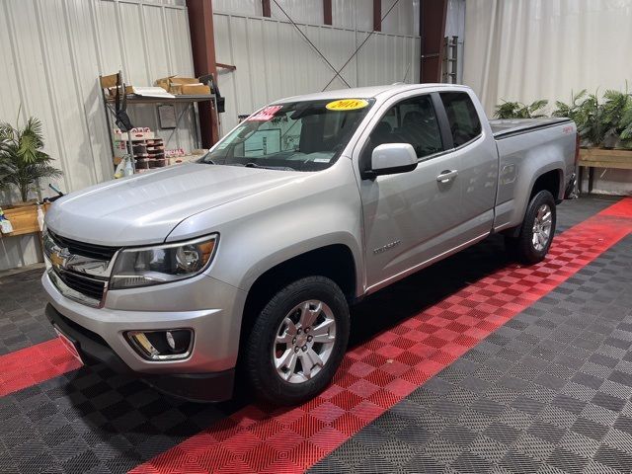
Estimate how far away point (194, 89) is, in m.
6.414
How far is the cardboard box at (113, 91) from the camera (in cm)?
594.1
